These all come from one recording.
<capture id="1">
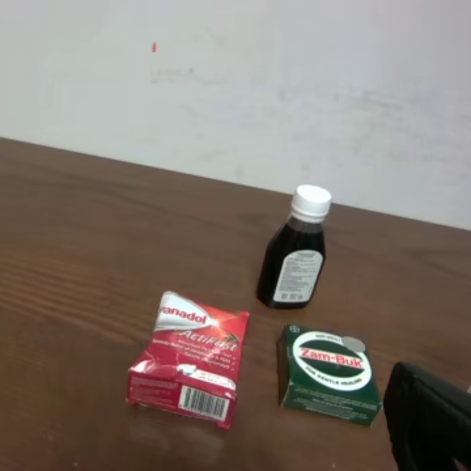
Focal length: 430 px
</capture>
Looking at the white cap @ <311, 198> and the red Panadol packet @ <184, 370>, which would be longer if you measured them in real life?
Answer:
The red Panadol packet
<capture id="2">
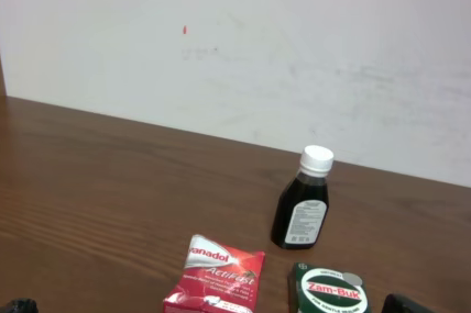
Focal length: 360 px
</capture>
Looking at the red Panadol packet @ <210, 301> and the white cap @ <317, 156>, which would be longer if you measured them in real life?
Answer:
The red Panadol packet
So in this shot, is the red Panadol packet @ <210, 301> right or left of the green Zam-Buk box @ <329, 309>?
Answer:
Left
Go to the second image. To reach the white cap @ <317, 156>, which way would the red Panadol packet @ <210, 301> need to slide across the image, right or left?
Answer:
Right
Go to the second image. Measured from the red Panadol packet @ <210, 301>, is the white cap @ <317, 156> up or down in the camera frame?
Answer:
Up
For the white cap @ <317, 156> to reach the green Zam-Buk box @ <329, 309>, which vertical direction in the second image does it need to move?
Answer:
Down
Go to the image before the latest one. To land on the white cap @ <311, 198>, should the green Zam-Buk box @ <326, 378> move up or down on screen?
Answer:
Up
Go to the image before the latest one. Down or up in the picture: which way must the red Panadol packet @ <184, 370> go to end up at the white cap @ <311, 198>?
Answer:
Up
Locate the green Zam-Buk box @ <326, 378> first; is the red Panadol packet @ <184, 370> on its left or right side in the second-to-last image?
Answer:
Left
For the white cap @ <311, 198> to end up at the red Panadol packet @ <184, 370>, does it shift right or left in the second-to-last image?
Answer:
Left
